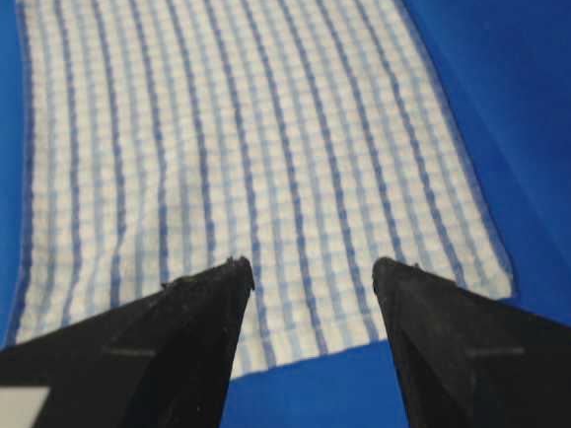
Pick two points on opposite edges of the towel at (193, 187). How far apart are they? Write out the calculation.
Physical size ≈ 27.7 cm
Edge pixels: (25, 187), (478, 187)
Size in the image = 478 - 25 = 453 px
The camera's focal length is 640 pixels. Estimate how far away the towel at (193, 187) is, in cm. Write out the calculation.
Depth = focal length × physical size / size in the image = 640 × 27.7 / 453 = 39.1 cm
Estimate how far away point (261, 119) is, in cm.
42.1
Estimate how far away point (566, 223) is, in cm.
37.0
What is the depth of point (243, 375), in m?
0.325
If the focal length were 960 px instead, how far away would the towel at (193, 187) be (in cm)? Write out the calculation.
Depth = focal length × physical size / size in the image = 960 × 27.7 / 453 = 58.7 cm
